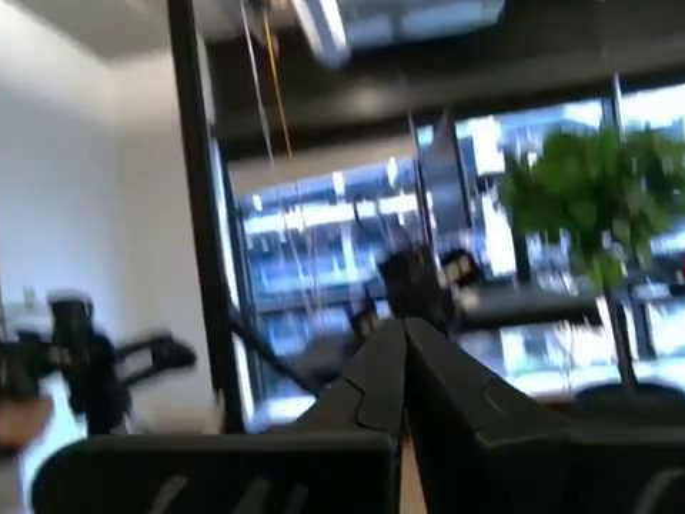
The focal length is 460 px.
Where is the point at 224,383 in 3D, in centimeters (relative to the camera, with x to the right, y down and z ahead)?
(-19.9, 21.4, 78.9)

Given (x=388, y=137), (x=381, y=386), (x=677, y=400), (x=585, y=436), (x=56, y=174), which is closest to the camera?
(x=585, y=436)

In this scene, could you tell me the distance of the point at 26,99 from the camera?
118.95 inches

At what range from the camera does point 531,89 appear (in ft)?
11.151

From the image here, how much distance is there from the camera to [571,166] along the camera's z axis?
0.476 metres

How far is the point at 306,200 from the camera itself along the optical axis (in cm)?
382.8

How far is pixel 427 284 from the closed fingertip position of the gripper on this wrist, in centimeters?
49.8

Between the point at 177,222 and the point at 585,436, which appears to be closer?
the point at 585,436

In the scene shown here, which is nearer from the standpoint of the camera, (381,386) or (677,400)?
(381,386)

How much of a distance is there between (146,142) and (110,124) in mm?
328

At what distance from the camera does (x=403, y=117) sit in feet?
11.948

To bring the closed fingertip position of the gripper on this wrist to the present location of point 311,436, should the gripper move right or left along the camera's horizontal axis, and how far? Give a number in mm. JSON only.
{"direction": "left", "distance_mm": 17}

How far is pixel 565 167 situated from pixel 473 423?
0.485 meters

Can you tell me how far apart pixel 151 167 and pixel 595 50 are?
11.323ft

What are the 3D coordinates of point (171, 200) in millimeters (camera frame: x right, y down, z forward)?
(-1312, -435, 3614)

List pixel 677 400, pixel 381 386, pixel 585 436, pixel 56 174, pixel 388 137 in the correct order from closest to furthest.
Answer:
pixel 585 436 < pixel 381 386 < pixel 677 400 < pixel 56 174 < pixel 388 137

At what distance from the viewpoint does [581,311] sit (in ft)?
3.801

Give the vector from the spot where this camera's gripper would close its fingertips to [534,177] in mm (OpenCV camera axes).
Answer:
(195, -106, 389)

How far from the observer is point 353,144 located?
147.53 inches

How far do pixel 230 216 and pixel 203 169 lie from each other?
3.249 m

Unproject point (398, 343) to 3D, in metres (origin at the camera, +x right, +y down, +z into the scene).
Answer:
(0.011, 0.017, 0.090)

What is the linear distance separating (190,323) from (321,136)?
5.875 feet

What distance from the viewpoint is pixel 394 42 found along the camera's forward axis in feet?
11.571

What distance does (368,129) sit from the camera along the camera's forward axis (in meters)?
3.723

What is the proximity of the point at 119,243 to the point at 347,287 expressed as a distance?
5.893 feet

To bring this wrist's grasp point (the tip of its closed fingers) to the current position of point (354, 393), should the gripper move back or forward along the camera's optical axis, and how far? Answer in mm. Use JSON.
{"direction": "back", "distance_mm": 40}
